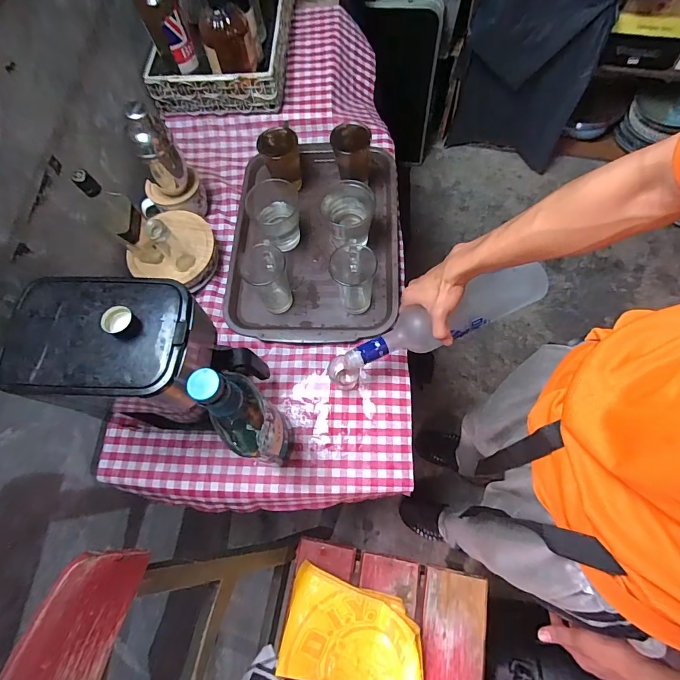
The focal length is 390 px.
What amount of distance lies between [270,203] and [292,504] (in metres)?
0.51

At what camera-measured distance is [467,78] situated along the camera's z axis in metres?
1.35

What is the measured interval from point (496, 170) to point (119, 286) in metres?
1.57

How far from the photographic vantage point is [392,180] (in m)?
0.77

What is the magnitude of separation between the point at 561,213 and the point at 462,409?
946mm

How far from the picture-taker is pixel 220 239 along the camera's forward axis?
0.75 metres

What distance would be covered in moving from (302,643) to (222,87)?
102.4 centimetres

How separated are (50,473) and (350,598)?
1.716 feet

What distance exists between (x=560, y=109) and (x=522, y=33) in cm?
34.9

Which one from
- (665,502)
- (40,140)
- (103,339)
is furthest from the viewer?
(40,140)

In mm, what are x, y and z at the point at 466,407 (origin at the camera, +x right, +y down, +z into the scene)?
(407, 219, 1266)

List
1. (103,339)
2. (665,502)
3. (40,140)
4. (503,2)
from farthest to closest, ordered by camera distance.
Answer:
(503,2) → (40,140) → (103,339) → (665,502)

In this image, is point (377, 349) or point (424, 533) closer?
point (377, 349)

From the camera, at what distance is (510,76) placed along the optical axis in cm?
132.0

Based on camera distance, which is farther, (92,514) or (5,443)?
(92,514)

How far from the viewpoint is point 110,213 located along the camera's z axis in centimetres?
57.2

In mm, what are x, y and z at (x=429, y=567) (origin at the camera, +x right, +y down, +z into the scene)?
(172, 438, 755)

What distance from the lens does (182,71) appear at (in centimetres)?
75.8

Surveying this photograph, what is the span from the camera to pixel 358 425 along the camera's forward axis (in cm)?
60.7

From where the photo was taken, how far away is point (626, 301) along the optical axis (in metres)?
1.35

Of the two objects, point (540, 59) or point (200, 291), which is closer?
point (200, 291)

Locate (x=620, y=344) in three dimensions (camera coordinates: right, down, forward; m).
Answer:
(0.282, 0.005, 0.395)

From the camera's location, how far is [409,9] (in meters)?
1.13
